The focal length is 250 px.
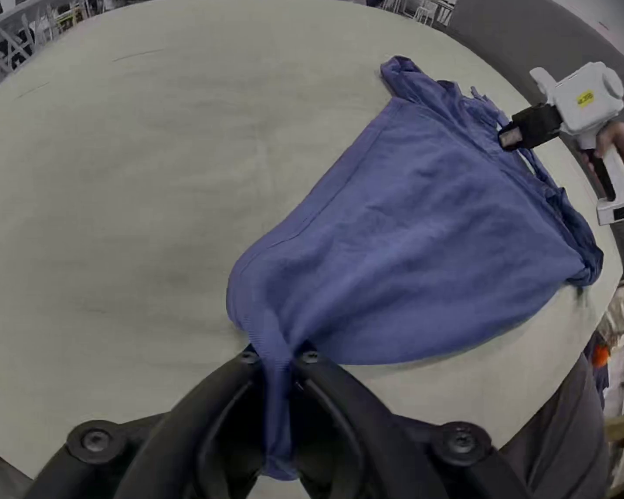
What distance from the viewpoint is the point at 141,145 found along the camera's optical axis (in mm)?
178

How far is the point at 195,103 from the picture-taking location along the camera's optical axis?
216 mm

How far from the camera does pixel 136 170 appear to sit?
0.166 m

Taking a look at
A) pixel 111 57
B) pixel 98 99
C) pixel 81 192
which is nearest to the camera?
pixel 81 192

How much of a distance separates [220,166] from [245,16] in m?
0.556

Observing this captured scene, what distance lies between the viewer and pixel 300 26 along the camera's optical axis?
40.8 centimetres

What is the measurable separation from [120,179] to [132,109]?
0.115 m

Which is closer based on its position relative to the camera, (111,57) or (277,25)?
(111,57)

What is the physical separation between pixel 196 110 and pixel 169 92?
66 millimetres

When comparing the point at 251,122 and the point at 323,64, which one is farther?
the point at 323,64

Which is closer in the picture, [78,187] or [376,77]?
[78,187]

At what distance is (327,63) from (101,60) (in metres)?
0.424

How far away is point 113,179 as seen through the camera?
15.8 cm

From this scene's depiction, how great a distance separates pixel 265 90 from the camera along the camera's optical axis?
24.7 cm

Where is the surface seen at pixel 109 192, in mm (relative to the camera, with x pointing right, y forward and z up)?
(-164, 152, 45)

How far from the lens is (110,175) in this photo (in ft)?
0.521

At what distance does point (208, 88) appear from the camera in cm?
23.4

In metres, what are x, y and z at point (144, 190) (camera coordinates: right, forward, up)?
(-0.131, 0.161, 0.045)

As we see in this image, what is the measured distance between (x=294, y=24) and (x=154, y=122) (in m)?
0.463

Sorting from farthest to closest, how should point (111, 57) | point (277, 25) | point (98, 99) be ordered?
point (277, 25) > point (111, 57) > point (98, 99)

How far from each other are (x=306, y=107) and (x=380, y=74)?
0.202 metres

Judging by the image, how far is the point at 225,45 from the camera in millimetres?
303

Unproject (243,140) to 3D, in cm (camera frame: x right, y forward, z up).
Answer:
(-6.0, 20.3, 9.8)
